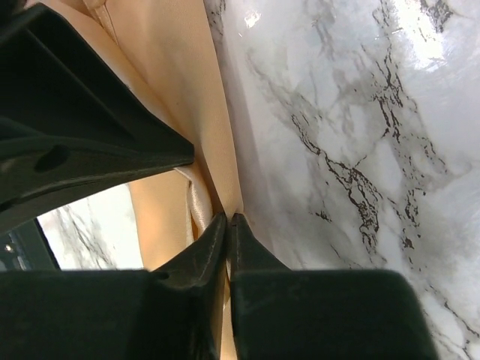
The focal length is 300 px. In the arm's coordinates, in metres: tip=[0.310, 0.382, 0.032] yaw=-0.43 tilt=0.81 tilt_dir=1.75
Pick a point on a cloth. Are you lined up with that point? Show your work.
Cloth: pixel (155, 43)
Spot straight below the gripper: (243, 212)
Error right in the picture: about -0.041 m
Error up in the picture: about 0.087 m
Picture right, in the arm's axes = (cos(yaw), sin(yaw)) = (cos(-0.43), sin(-0.43)) = (0.909, -0.417)
Picture up, in the arm's axes = (-sin(yaw), cos(yaw)) = (0.417, 0.909)
Move = error right * picture right + error up * picture up = -0.041 * (0.909, -0.417) + 0.087 * (0.417, 0.909) = (-0.001, 0.096) m
Target = tip + move = (0.310, 0.382) + (-0.001, 0.096) = (0.309, 0.478) m
Distance to move = sqrt((-0.001)^2 + 0.096^2) = 0.096 m
Lined up (within 0.02 m)? 0.096 >= 0.02, so no
